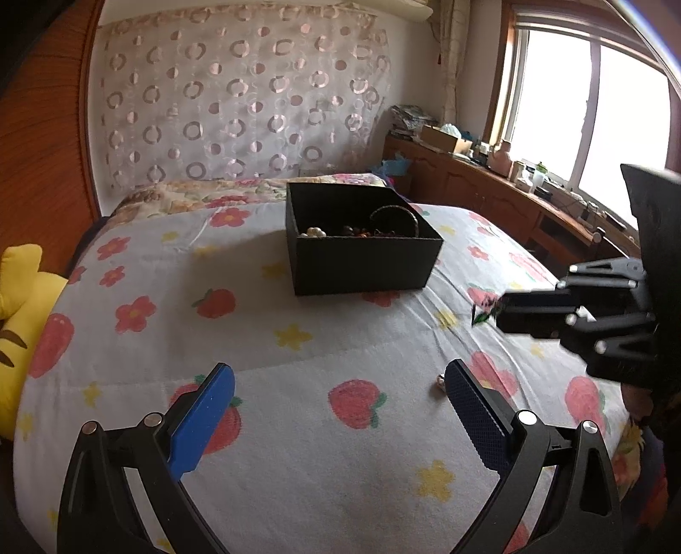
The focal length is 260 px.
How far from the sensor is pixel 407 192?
1831 mm

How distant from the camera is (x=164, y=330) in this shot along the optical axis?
0.539 feet

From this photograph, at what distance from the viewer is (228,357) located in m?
0.159

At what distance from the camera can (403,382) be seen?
16.3 cm

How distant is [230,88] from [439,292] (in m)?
1.942

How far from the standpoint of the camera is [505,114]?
52.50 inches

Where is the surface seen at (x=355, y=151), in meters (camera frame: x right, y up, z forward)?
(0.126, 1.132, 1.937)

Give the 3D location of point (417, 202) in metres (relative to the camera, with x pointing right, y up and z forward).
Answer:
(0.568, 0.644, 1.799)

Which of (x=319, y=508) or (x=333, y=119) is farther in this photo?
(x=333, y=119)

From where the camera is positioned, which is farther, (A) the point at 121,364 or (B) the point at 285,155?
(B) the point at 285,155

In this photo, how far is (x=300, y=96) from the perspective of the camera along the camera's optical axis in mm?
1518

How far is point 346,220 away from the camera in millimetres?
298

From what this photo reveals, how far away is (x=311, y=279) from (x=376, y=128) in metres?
2.167

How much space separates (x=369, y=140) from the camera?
1914 millimetres

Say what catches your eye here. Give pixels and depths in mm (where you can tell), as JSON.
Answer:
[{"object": "strawberry-print bedspread", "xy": [297, 426], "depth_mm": 131}, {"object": "yellow plush toy", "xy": [16, 315]}, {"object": "curtain", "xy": [238, 106], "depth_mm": 1409}, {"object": "black open box", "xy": [362, 252], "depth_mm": 197}]

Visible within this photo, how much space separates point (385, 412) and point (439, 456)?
0.144 ft

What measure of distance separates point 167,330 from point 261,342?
0.250ft

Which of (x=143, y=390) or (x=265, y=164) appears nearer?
(x=143, y=390)
